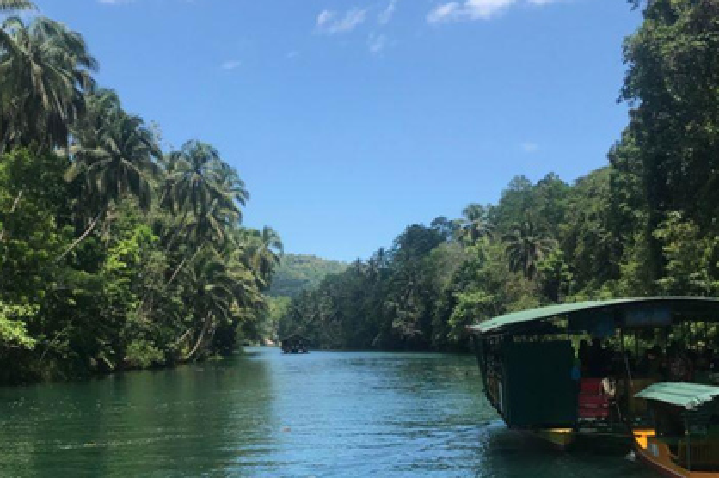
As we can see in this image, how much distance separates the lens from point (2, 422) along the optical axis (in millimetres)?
23426

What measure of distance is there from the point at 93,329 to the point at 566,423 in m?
37.7

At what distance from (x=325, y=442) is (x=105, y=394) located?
18.1 m

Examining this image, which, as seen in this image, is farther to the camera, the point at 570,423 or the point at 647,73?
the point at 647,73

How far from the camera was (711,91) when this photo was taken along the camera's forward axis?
42.7 meters

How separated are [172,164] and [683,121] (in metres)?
42.8

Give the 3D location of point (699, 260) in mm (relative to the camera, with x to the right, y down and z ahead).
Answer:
(16514, 1083, 40347)

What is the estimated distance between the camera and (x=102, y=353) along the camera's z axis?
5146 cm

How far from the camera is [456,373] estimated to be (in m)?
49.9

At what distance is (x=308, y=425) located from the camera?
23705 mm

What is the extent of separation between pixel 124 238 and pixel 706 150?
37046 mm

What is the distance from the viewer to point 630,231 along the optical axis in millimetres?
55587

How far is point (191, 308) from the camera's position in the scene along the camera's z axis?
71692 mm

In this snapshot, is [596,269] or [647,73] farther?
[596,269]

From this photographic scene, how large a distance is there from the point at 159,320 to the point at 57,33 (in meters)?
25.5

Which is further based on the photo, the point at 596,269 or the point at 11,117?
the point at 596,269

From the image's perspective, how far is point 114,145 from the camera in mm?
51334

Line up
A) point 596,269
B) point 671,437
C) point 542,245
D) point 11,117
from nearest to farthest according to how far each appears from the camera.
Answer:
point 671,437 < point 11,117 < point 596,269 < point 542,245

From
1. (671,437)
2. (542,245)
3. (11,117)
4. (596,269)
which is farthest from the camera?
(542,245)

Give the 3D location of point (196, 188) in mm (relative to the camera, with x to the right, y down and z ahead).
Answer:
(-13696, -4233, 66924)

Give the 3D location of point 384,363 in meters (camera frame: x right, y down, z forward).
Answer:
(2.04, 10.59, 68.12)

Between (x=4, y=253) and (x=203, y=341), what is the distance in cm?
3922

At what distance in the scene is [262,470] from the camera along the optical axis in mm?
16089
